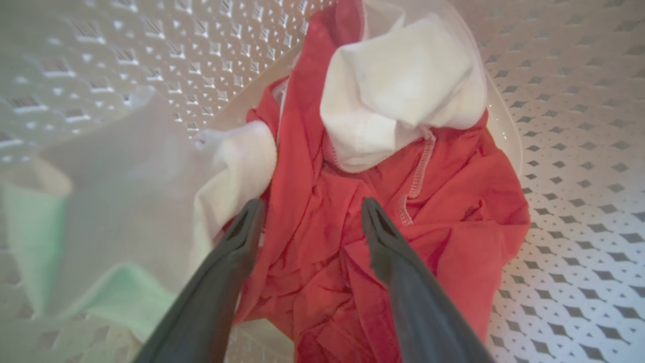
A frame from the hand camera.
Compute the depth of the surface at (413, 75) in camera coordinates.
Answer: The camera is 10.6 cm from the surface at (413, 75).
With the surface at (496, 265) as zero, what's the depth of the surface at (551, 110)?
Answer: The surface at (551, 110) is 2.9 cm farther back.
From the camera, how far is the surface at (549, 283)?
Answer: 13.2 cm.
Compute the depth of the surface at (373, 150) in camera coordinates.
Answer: About 10.9 cm.
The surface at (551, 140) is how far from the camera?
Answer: 15.6 cm from the camera.
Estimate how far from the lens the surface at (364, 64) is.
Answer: 10.6 cm, roughly.
